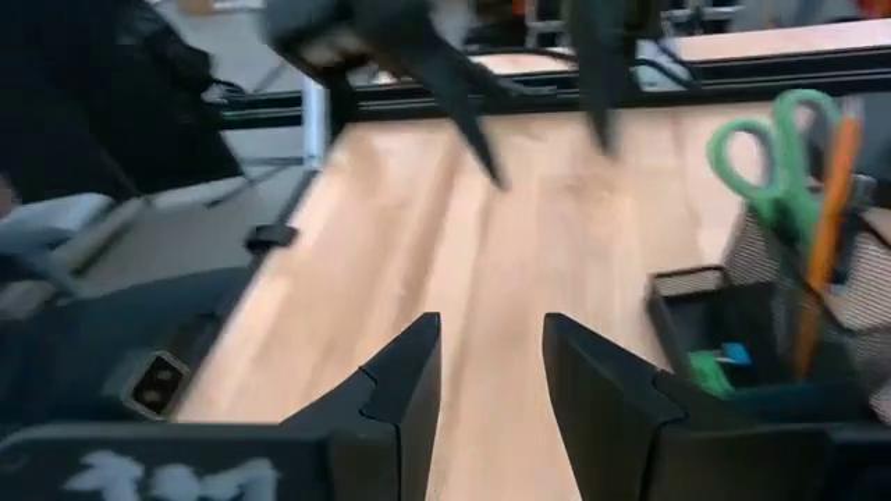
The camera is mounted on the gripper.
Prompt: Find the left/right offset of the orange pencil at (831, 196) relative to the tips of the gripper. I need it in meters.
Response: right 0.195 m

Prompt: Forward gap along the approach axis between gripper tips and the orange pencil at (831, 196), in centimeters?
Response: approximately 13.8 cm

